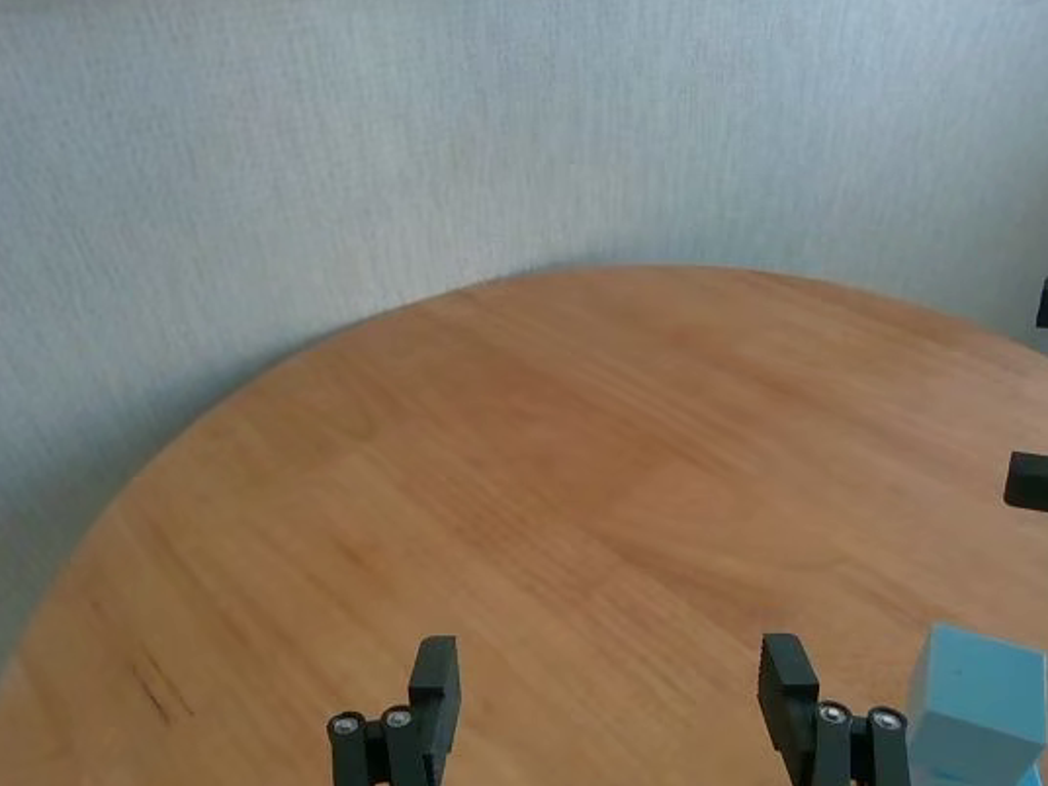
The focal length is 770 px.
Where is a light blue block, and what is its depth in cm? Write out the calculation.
Position in the image: (976, 708)
Endpoints: (959, 780), (998, 640)
Size in pixels = √((998 - 959)² + (780 - 640)²) = 145 px
Actual size ≈ 4.1 cm
Depth = focal length × actual size / size in pixels = 770 × 4.1 / 145 = 21.8 cm
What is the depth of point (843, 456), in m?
0.413
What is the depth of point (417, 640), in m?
0.335
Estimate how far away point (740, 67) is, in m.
0.579
